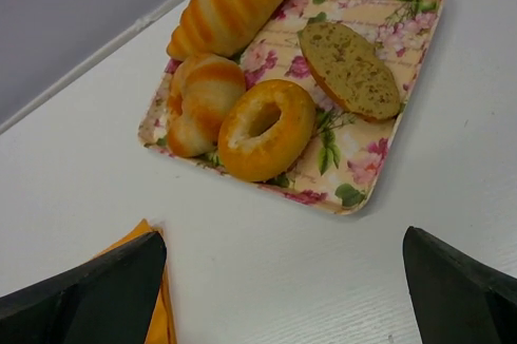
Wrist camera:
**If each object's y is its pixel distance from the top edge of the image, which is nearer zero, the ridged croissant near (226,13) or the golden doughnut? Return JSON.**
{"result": "the ridged croissant"}

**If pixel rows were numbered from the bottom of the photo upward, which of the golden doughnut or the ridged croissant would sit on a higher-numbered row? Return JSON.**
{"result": "the ridged croissant"}

